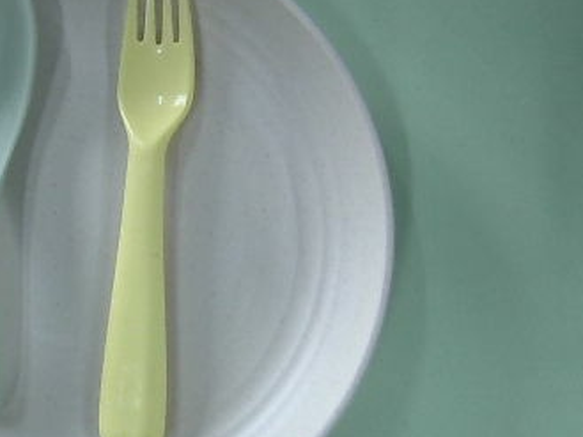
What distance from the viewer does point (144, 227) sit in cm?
26.5

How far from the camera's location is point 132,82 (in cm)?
27.0

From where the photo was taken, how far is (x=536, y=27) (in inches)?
11.35

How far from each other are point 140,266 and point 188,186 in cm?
3.2

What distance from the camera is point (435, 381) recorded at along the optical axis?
280mm

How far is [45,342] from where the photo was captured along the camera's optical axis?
269 mm

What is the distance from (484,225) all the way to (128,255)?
4.66 inches

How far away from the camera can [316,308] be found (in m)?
0.268

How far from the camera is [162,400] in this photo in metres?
0.263

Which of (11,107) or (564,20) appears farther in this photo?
(564,20)

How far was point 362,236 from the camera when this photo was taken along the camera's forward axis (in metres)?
0.259

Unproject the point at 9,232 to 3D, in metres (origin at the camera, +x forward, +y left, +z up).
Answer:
(0.267, 0.094, -0.005)

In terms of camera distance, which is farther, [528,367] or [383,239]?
[528,367]

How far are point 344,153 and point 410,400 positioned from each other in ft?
0.283

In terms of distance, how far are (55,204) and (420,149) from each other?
12.3cm

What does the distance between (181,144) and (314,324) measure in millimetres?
74

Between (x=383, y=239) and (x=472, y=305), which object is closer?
(x=383, y=239)

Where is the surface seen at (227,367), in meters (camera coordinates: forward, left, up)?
(0.274, 0.021, -0.050)

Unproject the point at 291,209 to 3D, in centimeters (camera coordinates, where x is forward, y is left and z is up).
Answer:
(27.4, 0.0, 0.3)

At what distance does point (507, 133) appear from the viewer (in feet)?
0.938

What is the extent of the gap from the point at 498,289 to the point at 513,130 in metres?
0.053
